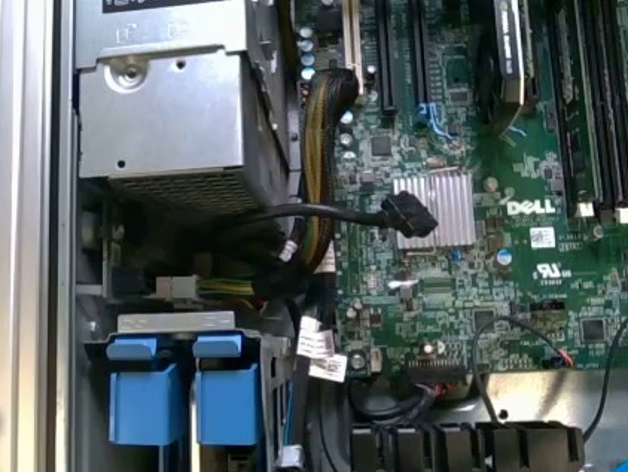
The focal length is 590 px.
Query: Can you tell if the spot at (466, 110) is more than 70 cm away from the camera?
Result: no
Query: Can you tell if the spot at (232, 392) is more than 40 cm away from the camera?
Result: no
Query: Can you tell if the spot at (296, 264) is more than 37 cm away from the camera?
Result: no
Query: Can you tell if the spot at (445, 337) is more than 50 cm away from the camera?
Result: no
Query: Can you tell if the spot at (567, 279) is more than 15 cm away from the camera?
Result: yes
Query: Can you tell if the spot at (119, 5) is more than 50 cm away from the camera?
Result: no
